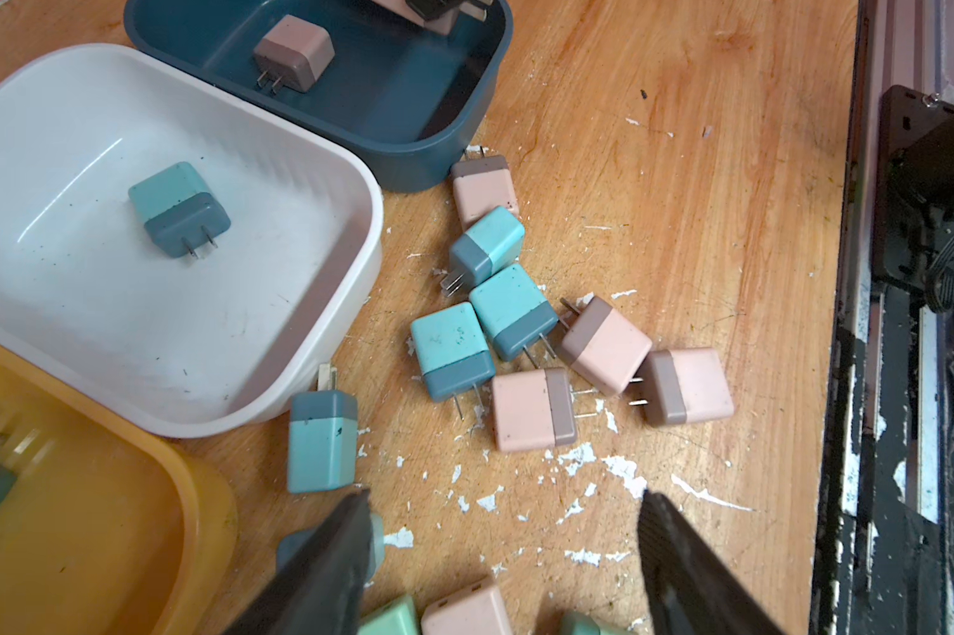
Input: is the teal plug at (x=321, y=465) left or right of the yellow tray at (x=89, y=570) in this picture?
Output: right
Input: With respect to the yellow tray at (x=89, y=570), does the teal plug appear down or up in the frame?
Output: up
Input: Would 0.044 m of travel straight ahead put the fingertips short of the teal plug? Reply YES or NO.
Output: YES.
